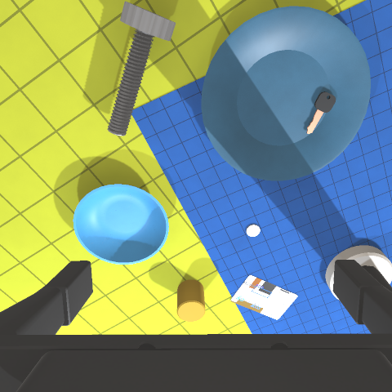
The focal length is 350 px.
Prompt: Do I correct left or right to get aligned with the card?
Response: right

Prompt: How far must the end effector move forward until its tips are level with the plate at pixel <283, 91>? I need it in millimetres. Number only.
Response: 248

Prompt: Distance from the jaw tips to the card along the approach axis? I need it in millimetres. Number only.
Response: 329

